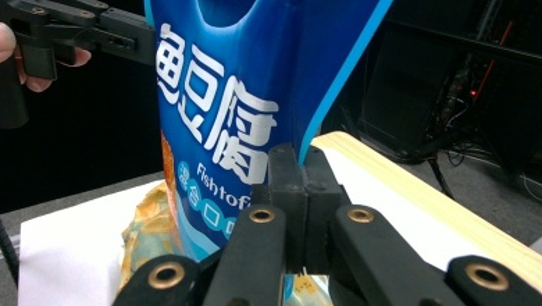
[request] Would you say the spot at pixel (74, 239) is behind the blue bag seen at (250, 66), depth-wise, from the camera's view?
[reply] yes
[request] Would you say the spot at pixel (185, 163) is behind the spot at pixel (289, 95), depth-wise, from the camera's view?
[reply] yes
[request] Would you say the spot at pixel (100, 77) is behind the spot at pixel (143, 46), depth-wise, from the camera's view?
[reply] yes
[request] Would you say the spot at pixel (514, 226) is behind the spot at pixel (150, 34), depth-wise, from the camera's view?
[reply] yes
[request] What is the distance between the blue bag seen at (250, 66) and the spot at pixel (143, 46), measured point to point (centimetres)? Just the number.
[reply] 12.2
